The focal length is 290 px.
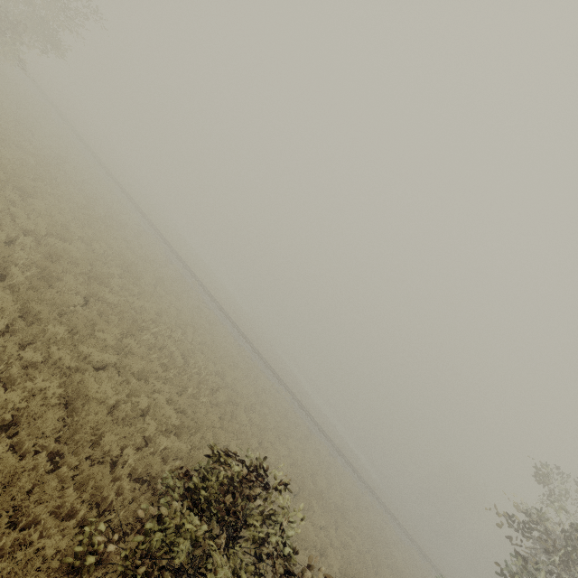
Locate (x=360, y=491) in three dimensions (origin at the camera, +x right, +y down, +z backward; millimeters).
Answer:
(6886, 19446, -27719)

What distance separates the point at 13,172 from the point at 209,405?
1237 cm

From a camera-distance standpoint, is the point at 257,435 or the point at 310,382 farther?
the point at 310,382

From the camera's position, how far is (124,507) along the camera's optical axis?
6.09 m

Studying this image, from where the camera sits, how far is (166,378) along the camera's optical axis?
10.9m

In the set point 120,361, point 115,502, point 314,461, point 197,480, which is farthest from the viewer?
point 314,461

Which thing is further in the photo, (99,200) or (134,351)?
(99,200)

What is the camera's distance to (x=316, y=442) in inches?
1048

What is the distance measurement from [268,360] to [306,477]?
20.1m

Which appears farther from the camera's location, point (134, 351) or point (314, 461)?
point (314, 461)

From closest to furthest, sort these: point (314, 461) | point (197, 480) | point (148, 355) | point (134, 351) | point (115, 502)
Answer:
point (197, 480), point (115, 502), point (134, 351), point (148, 355), point (314, 461)

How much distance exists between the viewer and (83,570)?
4.07 m

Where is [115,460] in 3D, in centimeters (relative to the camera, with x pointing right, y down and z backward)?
(-405, 399, -673)

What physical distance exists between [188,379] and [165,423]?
309 cm

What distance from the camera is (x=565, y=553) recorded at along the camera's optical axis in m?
8.16

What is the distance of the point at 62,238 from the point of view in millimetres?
11547

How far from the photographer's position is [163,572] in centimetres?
415

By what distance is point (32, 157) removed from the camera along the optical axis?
1459cm

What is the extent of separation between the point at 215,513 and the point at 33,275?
836 cm

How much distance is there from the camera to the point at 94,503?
5156 millimetres

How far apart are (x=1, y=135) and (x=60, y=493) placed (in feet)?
52.3
